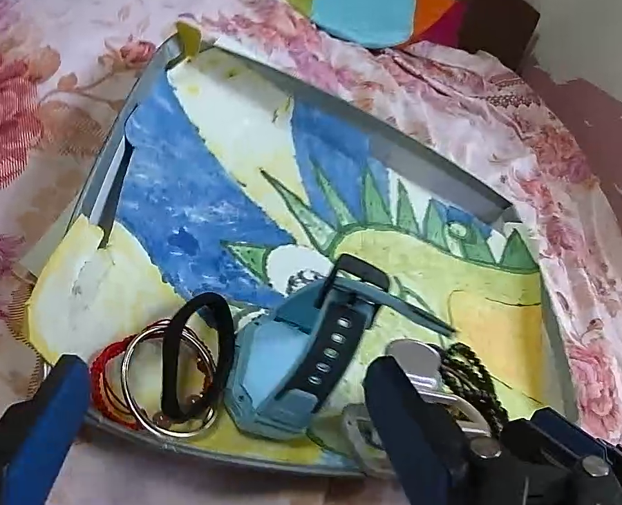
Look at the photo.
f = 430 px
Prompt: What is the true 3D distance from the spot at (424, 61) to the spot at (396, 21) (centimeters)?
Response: 16.6

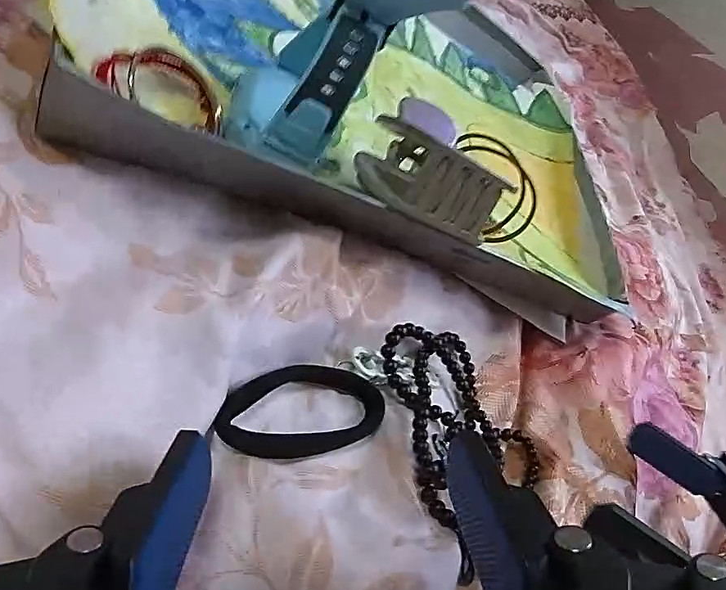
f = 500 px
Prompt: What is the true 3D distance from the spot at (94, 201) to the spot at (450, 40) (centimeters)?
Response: 32.5

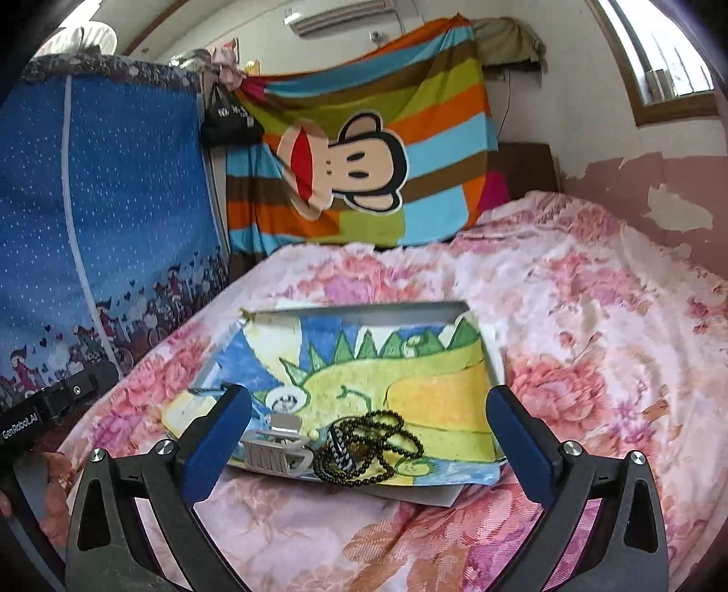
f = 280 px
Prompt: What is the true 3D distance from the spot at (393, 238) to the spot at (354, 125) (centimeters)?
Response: 77.1

